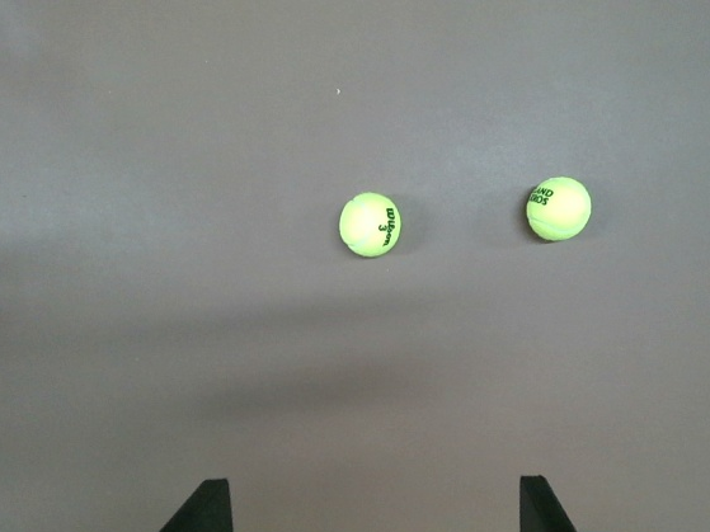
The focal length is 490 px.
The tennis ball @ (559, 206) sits 51.0 cm from the camera.
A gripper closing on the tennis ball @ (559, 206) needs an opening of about 6.4 cm.
